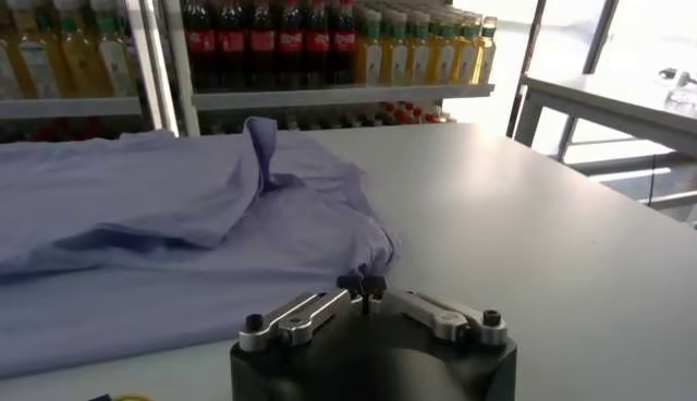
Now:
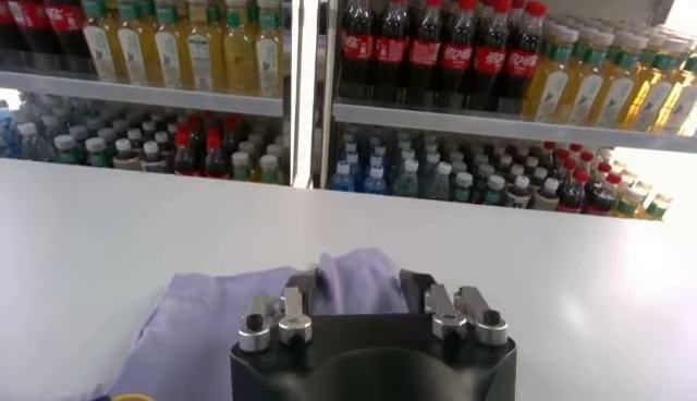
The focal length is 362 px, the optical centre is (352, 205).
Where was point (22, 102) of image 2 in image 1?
out of view
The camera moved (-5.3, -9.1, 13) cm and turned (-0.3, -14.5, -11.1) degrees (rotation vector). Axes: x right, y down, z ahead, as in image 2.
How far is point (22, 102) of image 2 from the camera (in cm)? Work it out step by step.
In image 1: out of view, so can't triangulate
Estimated depth: about 83.8 cm
